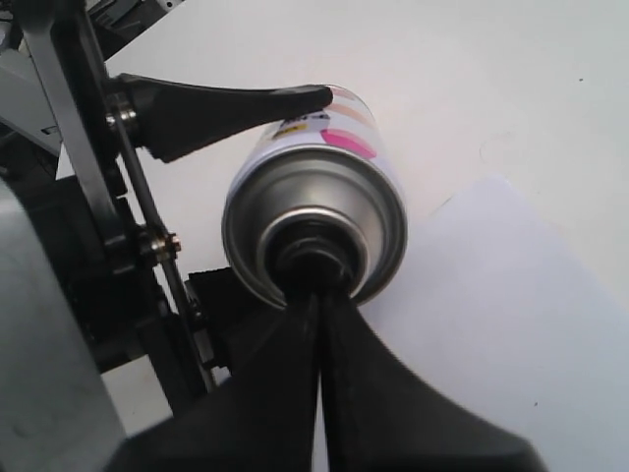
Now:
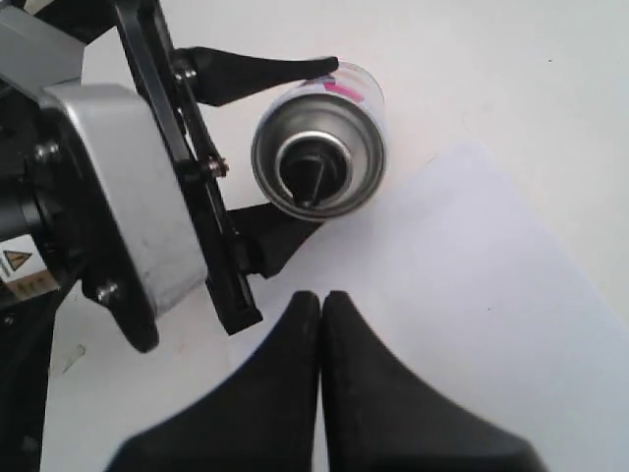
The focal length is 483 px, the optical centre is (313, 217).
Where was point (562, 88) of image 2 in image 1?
[597, 100]
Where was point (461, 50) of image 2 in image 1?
[470, 64]
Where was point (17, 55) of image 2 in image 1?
[20, 100]
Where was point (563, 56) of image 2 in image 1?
[594, 62]
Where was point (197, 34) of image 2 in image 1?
[184, 66]
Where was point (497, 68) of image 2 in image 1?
[515, 80]
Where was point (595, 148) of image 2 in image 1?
out of view
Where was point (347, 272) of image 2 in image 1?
hidden
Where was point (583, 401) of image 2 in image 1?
out of view
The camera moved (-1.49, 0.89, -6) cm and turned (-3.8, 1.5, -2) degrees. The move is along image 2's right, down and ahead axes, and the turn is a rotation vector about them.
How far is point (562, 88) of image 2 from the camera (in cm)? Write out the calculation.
Match in image 1: (597, 100)
Lens distortion: small
Without the rotation = (597, 100) rotated by (3.8, -1.5, 2) degrees = (590, 77)
Shift in x = 590 - 562 = 28 px
Pixels from centre = 590 - 313 = 277 px
Depth = (focal length * move right - pixels from centre * move ahead) / shift = (483 * (-1.49) - 277 * (-6)) / 28 = (-719.67 - (-1662)) / 28 = 942.33 / 28 = 33.7 cm
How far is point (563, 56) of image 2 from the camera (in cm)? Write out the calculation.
Match in image 1: (594, 62)
Lens distortion: small
Without the rotation = (594, 62) rotated by (3.8, -1.5, 2) degrees = (589, 38)
Shift in x = 589 - 563 = 26 px
Pixels from centre = 589 - 313 = 276 px
Depth = (focal length * move right - pixels from centre * move ahead) / shift = (483 * (-1.49) - 276 * (-6)) / 26 = (-719.67 - (-1656)) / 26 = 936.33 / 26 = 36.0 cm
